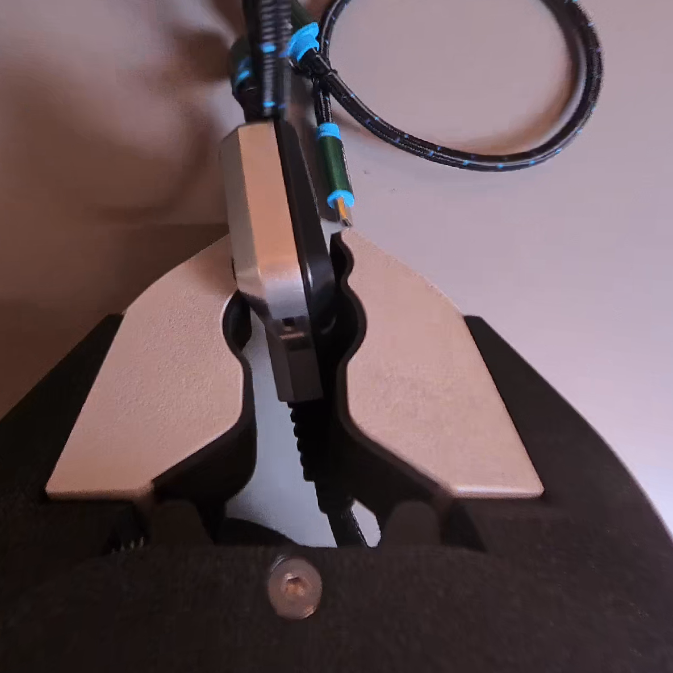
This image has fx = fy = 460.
measured distance the loose green plug located at (334,176) to the spot at pixel (264,346) = 7.2 cm
farther object (the loose green plug located at (334,176) | the spot at pixel (254,268)) = The loose green plug located at (334,176)
the spot at pixel (333,65) observed depth = 19.3 cm
the spot at pixel (264,346) distance to camera = 18.0 cm
measured depth of the spot at pixel (481,554) = 5.9 cm
closer: the spot at pixel (664,79) or the spot at pixel (32,83) = The spot at pixel (32,83)
